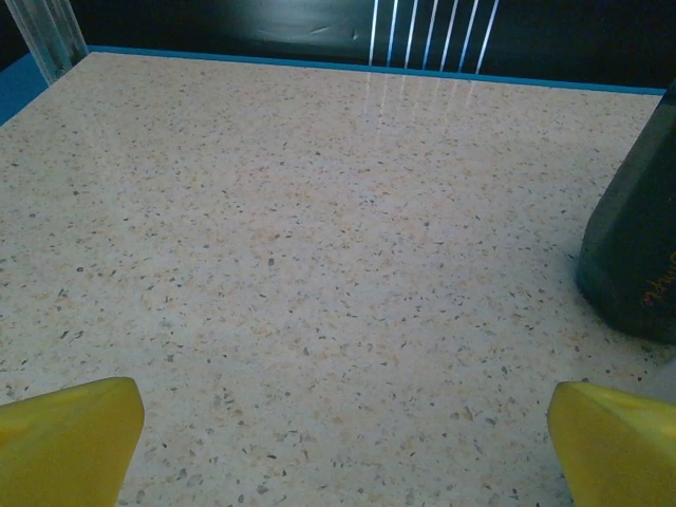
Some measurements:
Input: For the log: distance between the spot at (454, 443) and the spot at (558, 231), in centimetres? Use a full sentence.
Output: Measured point to point, the spot at (454, 443) and the spot at (558, 231) are 15.1 centimetres apart.
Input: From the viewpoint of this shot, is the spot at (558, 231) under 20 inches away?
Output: yes
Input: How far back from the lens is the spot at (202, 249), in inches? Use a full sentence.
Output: The spot at (202, 249) appears at a camera distance of 8.9 inches.
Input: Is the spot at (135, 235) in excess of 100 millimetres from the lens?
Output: yes
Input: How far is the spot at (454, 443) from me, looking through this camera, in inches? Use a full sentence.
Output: The spot at (454, 443) is at a depth of 6.4 inches.
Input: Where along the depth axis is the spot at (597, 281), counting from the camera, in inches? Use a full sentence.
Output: The spot at (597, 281) has a depth from the camera of 7.7 inches.
